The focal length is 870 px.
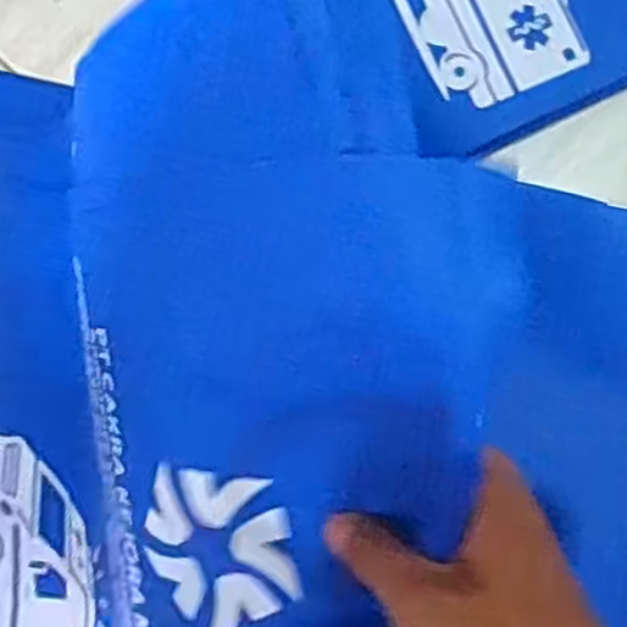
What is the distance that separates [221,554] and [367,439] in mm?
162

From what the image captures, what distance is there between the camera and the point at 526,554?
32.6cm

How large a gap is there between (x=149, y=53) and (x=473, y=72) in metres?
0.20

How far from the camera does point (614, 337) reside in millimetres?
541

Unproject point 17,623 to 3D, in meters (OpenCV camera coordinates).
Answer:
(-0.165, 0.177, 0.580)

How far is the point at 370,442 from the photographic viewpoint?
55.2 centimetres

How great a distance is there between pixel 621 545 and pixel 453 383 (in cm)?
14.3

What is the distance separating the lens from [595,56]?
1.695 ft

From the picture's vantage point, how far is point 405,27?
21.02 inches

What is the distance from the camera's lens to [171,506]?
1.347ft

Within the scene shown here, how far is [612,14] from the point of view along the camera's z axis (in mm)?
514

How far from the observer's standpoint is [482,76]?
52.5 cm

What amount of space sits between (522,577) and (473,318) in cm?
24.9

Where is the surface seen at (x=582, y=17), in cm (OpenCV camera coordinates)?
(17.1, -18.8, 51.8)

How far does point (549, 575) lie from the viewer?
1.061ft

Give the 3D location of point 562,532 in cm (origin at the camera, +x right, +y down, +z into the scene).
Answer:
(15.7, 13.6, 54.5)
